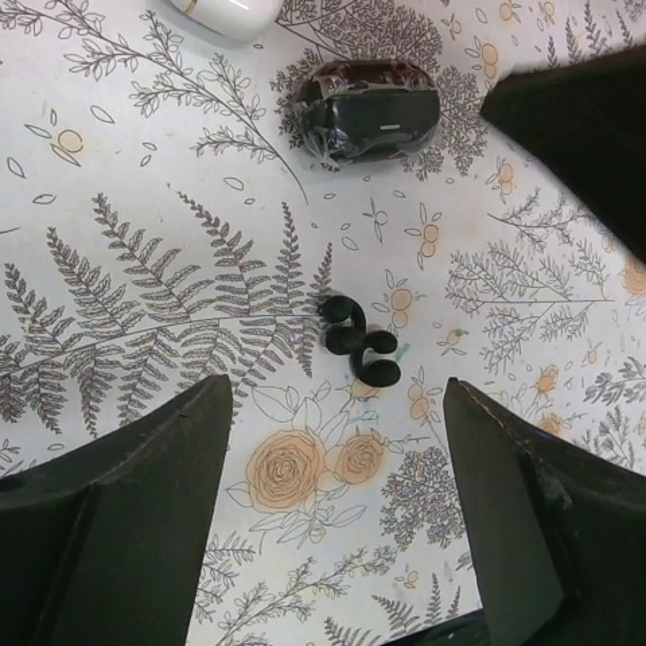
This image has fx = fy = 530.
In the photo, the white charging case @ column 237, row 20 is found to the left of the gripper.
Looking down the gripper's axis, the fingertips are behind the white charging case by 11.6 centimeters.
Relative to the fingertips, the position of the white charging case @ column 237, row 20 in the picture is higher.
